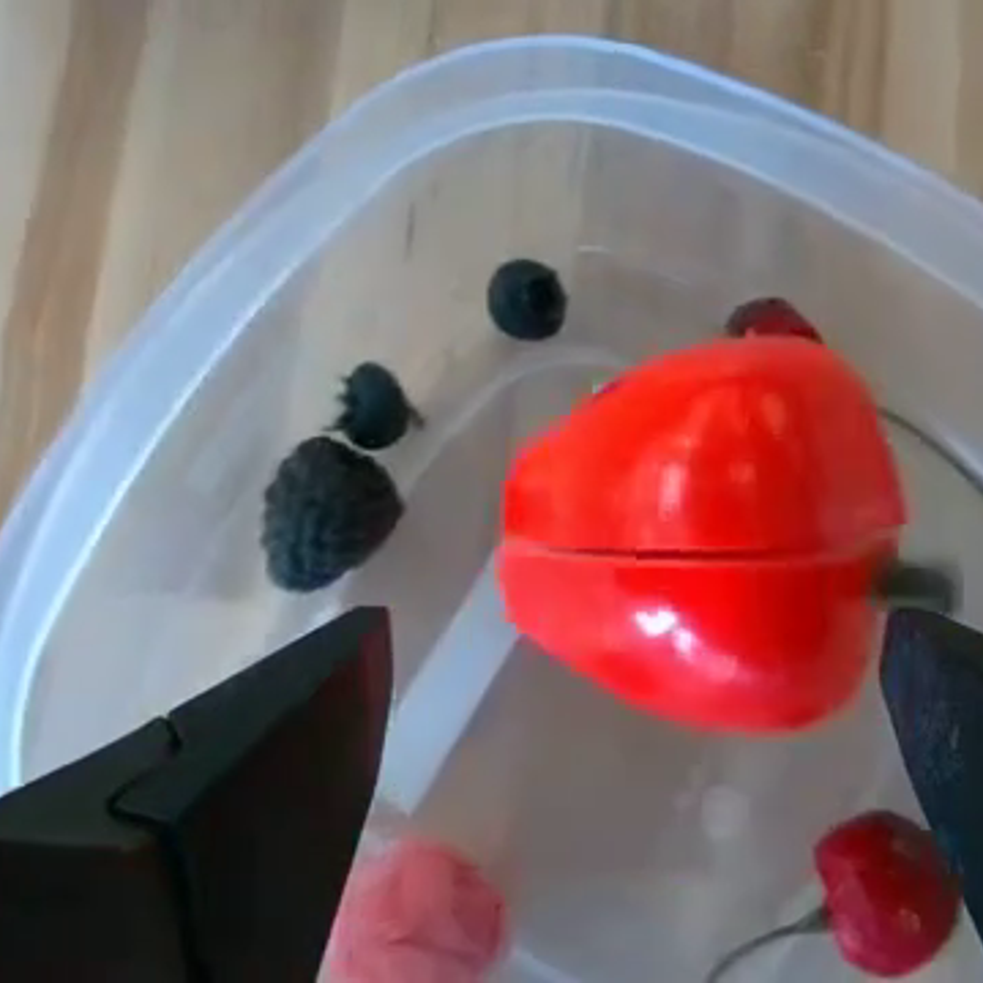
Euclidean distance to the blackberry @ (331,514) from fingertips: 70 mm
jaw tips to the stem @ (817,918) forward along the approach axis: 25 mm
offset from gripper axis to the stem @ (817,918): right: 32 mm, down: 68 mm
